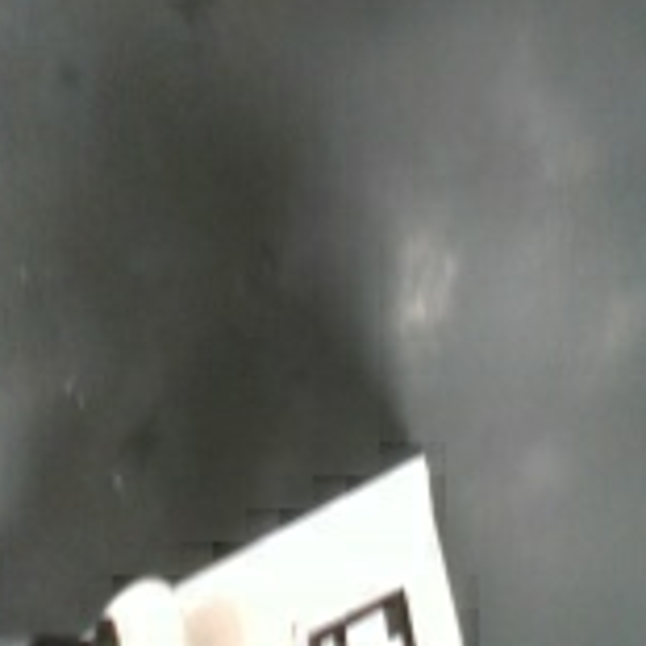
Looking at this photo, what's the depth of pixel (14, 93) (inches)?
4.6 inches

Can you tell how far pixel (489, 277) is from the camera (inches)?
5.4 inches

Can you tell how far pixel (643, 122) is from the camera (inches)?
5.1 inches

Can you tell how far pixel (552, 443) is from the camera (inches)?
5.9 inches

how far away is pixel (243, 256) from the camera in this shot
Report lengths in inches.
5.1 inches

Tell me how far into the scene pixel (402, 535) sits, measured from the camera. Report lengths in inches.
5.4 inches

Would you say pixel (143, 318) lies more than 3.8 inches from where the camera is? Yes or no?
yes

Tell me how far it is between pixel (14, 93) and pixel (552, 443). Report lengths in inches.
4.6 inches

